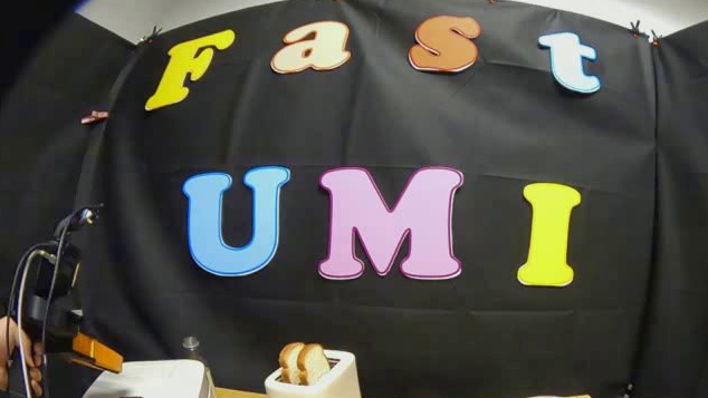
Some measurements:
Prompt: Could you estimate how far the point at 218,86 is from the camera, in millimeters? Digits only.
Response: 1061

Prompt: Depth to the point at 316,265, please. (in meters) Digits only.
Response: 0.911

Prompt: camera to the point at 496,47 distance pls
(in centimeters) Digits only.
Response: 100.6

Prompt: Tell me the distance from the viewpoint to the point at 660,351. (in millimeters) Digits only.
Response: 630

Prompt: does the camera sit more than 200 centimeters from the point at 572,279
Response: No

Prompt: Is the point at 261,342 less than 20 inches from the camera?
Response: No

